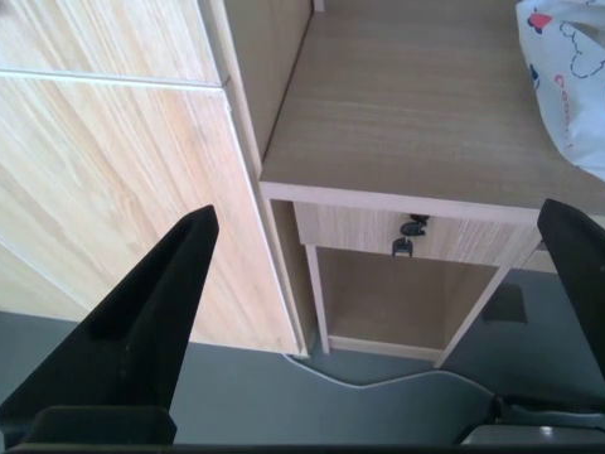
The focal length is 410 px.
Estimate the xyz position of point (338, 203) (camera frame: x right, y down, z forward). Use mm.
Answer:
(38, -24, 446)

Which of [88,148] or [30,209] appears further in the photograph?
[30,209]

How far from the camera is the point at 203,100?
0.374 metres

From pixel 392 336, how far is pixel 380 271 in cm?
16.6

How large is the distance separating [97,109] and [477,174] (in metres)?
0.376

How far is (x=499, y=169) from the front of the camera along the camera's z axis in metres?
0.429

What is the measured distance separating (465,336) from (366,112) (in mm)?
768

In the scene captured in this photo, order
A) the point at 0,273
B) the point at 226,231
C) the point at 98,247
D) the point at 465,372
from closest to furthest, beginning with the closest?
the point at 226,231
the point at 98,247
the point at 0,273
the point at 465,372

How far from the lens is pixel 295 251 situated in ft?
2.168

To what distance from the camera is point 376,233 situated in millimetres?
506

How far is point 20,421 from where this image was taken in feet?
0.231

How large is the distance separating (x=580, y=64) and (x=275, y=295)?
522 millimetres

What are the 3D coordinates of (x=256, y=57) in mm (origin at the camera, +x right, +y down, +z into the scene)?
(-43, -160, 404)

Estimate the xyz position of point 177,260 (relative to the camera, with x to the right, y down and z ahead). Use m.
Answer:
(-0.030, 0.008, 0.105)

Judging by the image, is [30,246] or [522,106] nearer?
[522,106]

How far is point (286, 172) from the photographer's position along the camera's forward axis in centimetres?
44.8

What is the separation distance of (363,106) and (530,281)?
0.875 m

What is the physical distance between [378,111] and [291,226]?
0.204 metres

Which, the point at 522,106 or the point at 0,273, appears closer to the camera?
the point at 522,106

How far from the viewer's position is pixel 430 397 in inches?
38.01

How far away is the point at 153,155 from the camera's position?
0.448m

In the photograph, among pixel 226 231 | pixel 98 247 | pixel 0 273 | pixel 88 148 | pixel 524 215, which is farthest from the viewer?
pixel 0 273

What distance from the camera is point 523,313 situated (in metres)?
1.056
